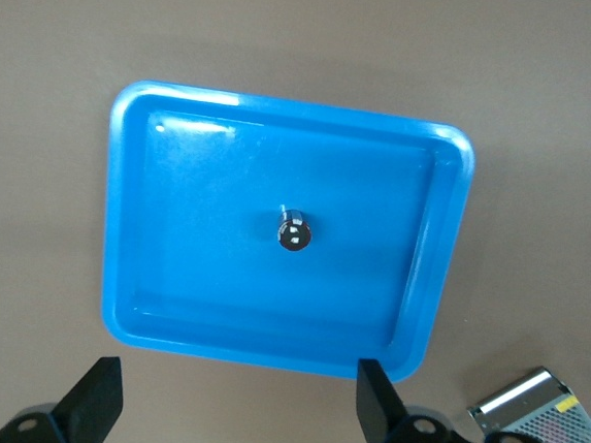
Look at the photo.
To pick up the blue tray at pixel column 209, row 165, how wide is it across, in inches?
About 13.1 in, judging by the image.

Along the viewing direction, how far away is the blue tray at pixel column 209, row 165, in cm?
That's 39.4 cm.

